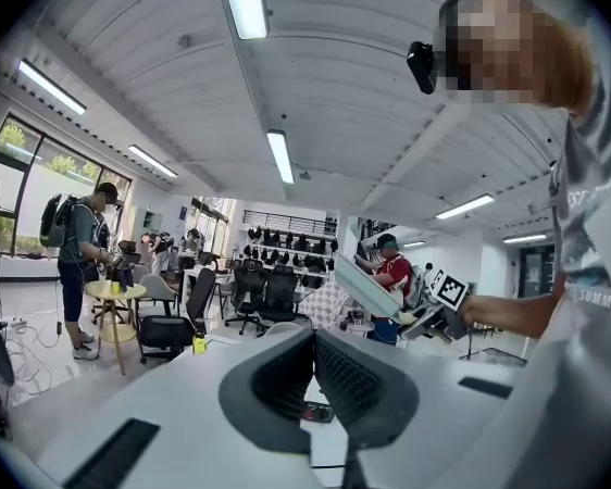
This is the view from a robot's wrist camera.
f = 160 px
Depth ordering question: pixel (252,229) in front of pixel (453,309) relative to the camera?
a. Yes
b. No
b. No
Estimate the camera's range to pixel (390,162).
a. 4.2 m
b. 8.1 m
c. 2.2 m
c. 2.2 m
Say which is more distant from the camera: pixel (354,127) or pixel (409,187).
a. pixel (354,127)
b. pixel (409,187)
b. pixel (409,187)
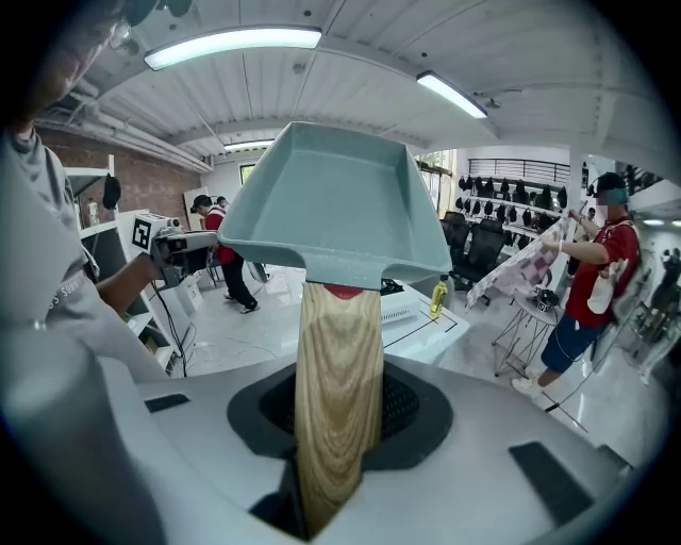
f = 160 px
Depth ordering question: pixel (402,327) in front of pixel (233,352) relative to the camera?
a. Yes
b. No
a. Yes
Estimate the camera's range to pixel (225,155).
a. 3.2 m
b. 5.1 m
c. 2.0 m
a. 3.2 m
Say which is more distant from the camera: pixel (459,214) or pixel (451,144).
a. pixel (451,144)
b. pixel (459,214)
a. pixel (451,144)
